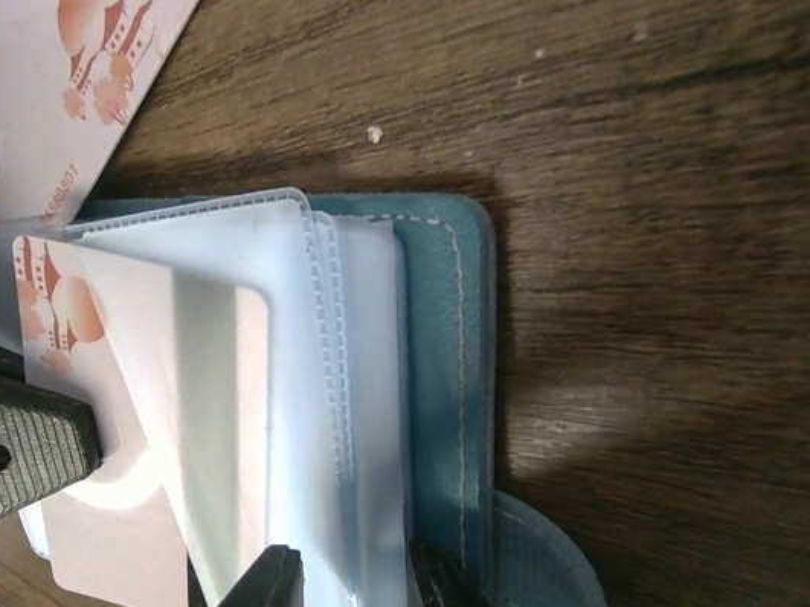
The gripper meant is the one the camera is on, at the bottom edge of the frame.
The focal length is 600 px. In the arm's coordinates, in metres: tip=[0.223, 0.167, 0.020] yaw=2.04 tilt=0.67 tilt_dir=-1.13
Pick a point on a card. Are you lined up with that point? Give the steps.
Card: pixel (31, 90)
Where the gripper would land if it went straight down: (354, 580)
Gap right in the picture ~ -0.090 m
Gap up in the picture ~ 0.073 m
Picture right, in the arm's axes = (cos(yaw), sin(yaw)) = (cos(2.04), sin(2.04)) = (-0.452, 0.892)
Picture up, in the arm's axes = (-sin(yaw), cos(yaw)) = (-0.892, -0.452)
Move = gap right * picture right + gap up * picture up = -0.090 * (-0.452, 0.892) + 0.073 * (-0.892, -0.452) = (-0.024, -0.113) m
Target = tip + move = (0.223, 0.167) + (-0.024, -0.113) = (0.199, 0.054) m
Distance to move = sqrt((-0.024)**2 + (-0.113)**2) = 0.116 m
Lined up (within 0.02 m)? 0.116 >= 0.02, so no
